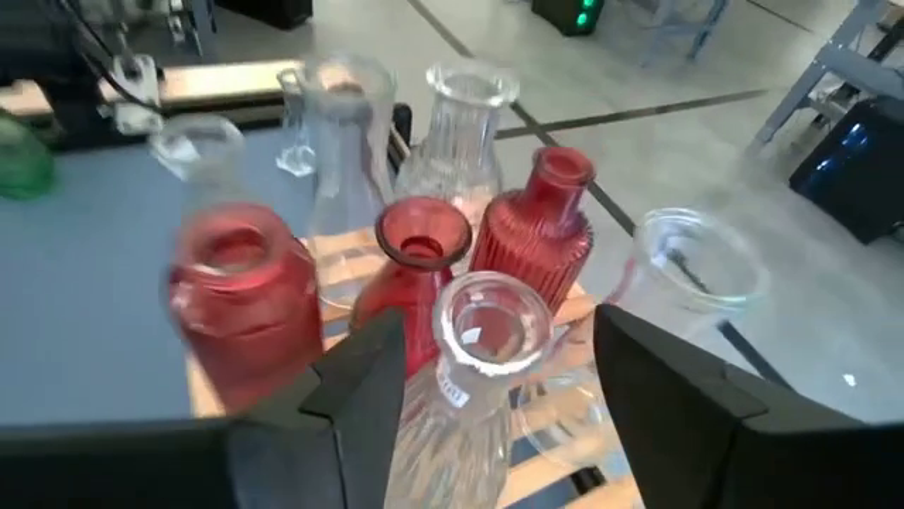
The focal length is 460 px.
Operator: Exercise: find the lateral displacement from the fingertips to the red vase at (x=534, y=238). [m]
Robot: Compared with the fingertips, the red vase at (x=534, y=238) sits off to the side by 0.030 meters right.
